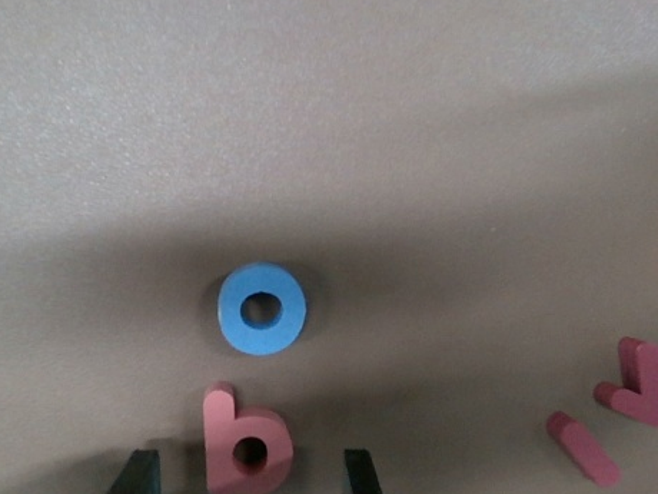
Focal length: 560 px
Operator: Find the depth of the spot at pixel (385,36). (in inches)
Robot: ~6.3in
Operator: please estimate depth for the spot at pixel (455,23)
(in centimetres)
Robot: ~16.3cm
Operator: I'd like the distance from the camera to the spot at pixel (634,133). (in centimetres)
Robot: ~18.0cm
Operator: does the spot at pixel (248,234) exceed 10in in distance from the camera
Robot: no
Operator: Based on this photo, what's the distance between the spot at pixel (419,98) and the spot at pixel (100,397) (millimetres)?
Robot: ~124mm
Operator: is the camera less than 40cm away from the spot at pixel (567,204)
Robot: yes
